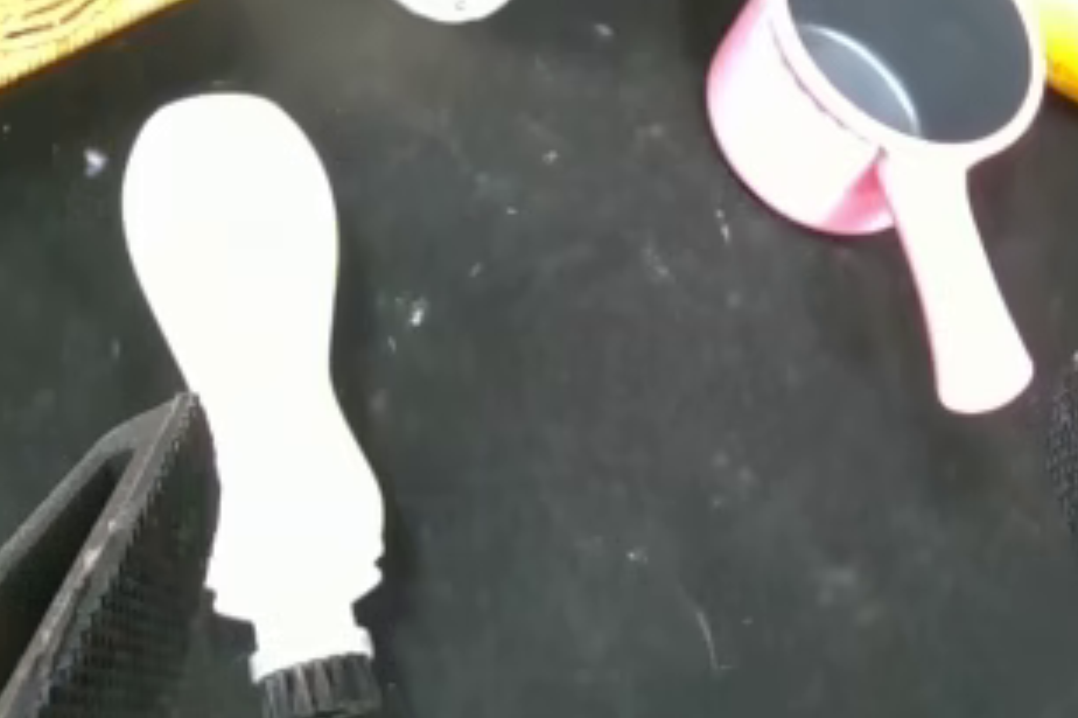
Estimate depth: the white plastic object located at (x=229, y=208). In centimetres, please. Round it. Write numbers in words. twenty-six centimetres
